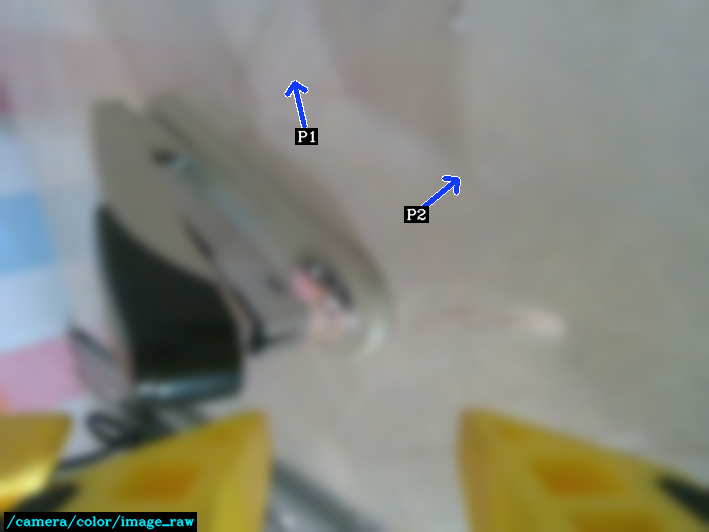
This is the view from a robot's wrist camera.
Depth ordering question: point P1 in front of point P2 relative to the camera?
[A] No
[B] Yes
[A] No
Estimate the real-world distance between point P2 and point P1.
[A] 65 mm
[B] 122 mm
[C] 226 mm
[A] 65 mm
